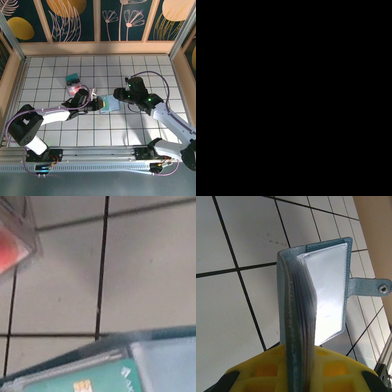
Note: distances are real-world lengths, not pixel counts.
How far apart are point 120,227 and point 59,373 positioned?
17.6 centimetres

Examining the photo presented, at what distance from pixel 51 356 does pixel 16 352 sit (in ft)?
0.136

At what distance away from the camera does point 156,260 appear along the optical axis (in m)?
0.307

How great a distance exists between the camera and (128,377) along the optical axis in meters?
0.186

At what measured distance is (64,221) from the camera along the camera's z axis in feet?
1.211

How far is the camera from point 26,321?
0.368m

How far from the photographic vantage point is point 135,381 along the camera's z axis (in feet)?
0.612

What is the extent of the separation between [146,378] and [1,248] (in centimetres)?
22.6

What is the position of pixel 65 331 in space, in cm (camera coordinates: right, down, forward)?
(-2.7, 3.2, 34.0)

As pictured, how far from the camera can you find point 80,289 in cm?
34.2

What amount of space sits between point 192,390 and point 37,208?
268 mm

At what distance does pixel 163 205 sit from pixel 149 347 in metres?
0.160

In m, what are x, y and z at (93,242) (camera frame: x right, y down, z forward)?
(-0.004, -0.043, 0.345)

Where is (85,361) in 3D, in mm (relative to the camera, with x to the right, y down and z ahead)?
(-6, 32, 188)

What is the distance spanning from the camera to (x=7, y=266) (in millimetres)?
382

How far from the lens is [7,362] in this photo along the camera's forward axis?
36.9 cm

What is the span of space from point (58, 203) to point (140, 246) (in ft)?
0.336

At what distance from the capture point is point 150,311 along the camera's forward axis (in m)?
0.300
